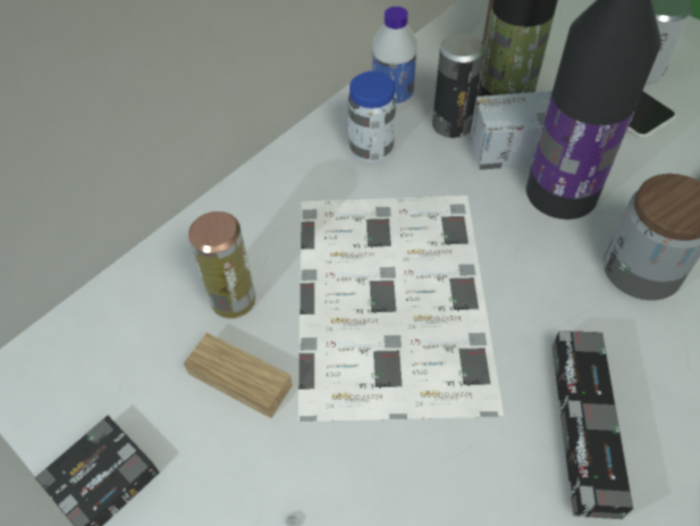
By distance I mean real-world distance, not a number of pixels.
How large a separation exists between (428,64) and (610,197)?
1.099 ft

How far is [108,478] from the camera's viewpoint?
0.668 metres

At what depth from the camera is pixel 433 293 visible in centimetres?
81.9

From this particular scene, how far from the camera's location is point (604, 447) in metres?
0.674

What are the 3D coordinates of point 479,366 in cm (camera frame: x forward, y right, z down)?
(76.4, 13.8, 11.0)

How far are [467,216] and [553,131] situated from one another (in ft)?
0.486

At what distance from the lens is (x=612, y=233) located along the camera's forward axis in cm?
86.5

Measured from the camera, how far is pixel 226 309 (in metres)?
0.783

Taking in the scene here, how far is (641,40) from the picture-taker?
682mm

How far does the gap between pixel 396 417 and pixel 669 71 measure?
665 mm

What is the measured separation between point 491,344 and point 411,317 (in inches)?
3.63

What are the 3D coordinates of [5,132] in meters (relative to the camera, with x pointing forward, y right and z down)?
(2.112, -1.045, -0.395)

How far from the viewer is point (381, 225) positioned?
0.878 m

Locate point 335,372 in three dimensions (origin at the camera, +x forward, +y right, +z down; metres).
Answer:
(0.762, -0.016, 0.117)

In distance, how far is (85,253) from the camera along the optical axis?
1.838m

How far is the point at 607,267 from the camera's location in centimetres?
81.7
